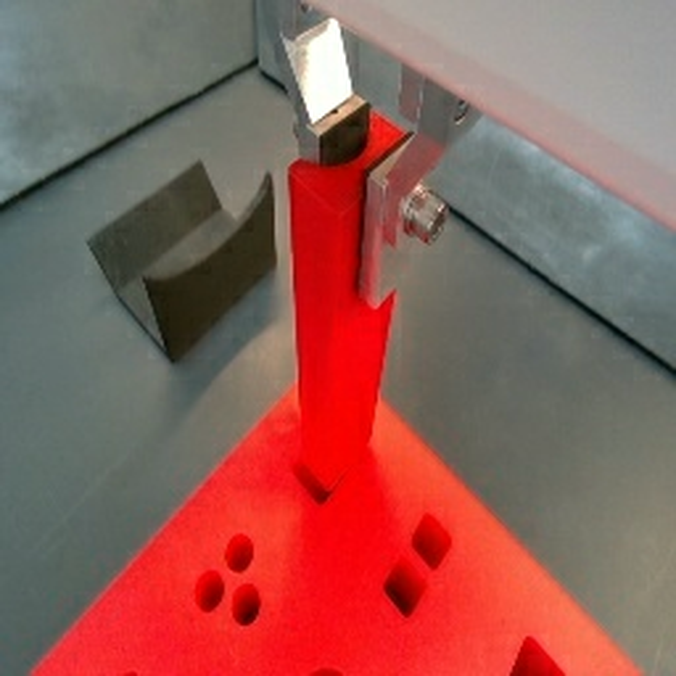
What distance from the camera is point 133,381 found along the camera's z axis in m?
0.324

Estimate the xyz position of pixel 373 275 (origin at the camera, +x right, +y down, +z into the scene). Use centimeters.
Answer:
(1.4, -1.5, 13.1)

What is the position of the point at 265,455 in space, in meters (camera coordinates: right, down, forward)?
(-0.039, 0.052, 0.250)

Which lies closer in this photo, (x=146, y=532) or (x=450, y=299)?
(x=146, y=532)

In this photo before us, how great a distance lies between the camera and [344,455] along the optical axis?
9.05 inches

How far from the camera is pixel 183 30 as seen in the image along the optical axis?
0.483 meters

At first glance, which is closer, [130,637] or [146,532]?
[130,637]

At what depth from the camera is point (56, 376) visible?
1.056 feet

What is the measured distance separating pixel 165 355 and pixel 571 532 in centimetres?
32.4

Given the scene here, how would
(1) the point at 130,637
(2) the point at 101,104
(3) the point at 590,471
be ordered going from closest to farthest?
1. (1) the point at 130,637
2. (3) the point at 590,471
3. (2) the point at 101,104

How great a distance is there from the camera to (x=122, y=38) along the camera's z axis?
441 mm

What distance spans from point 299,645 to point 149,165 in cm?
39.9

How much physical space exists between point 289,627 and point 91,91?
0.446 metres

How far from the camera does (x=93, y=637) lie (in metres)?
0.200

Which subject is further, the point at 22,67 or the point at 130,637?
the point at 22,67

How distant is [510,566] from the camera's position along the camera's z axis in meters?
0.228

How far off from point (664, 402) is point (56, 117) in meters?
0.604

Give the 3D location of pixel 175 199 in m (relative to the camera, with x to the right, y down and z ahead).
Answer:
(-0.143, -0.098, 0.380)

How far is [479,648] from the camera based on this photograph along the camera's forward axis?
208mm

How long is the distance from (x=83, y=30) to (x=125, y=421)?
31.6 cm

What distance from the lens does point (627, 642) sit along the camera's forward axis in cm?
26.0

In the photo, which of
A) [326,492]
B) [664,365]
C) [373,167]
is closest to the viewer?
[373,167]

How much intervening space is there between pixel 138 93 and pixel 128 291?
0.700 feet
